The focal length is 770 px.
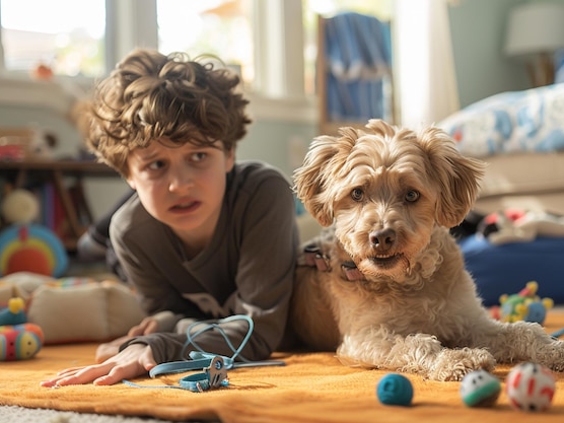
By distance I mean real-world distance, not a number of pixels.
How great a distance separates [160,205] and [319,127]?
4.01 m

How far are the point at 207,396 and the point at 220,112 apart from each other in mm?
945

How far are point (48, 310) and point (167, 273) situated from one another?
0.53m

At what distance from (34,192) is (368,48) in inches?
114

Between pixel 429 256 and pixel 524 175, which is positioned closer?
pixel 429 256

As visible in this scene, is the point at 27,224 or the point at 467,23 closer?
the point at 27,224

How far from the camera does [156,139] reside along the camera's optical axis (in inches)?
83.5

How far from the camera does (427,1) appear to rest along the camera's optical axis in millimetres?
6220

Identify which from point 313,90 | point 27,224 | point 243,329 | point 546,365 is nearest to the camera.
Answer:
point 546,365

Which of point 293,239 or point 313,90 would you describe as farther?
point 313,90

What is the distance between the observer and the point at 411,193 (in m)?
1.75

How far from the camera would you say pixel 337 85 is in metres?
6.08

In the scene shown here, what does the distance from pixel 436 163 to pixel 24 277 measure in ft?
6.61

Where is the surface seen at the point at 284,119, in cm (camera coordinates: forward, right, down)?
(616, 2, -74)

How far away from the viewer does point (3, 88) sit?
182 inches

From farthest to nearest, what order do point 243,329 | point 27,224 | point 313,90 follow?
point 313,90 → point 27,224 → point 243,329

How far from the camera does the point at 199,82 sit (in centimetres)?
225

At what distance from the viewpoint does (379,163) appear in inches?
69.0

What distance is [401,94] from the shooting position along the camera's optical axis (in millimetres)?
6401

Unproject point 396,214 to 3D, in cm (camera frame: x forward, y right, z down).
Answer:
(169, 25, 1)

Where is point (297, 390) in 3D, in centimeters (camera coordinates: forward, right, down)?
(157, 3, 36)

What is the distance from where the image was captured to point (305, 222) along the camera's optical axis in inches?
136

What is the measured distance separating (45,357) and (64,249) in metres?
2.06
